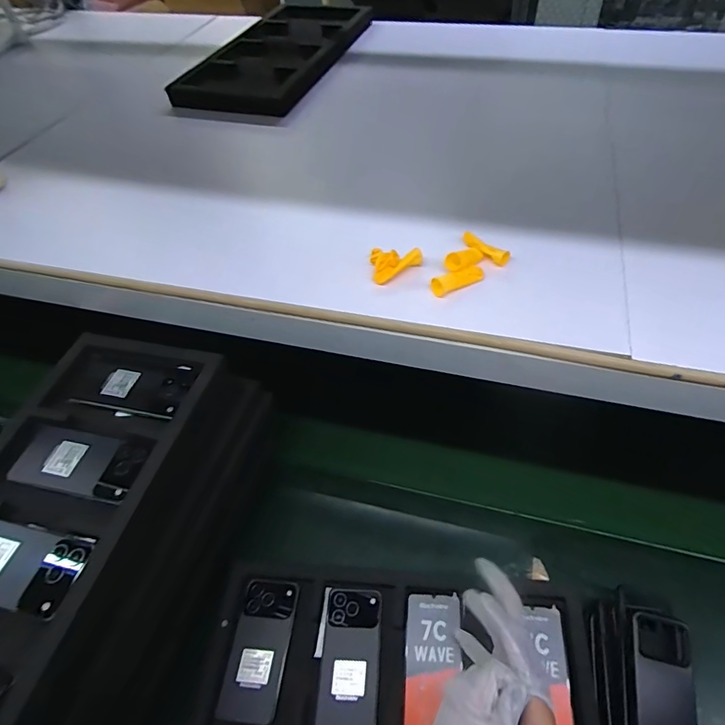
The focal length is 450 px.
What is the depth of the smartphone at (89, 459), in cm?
52.8
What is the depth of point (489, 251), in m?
0.498
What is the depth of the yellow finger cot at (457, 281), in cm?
47.2
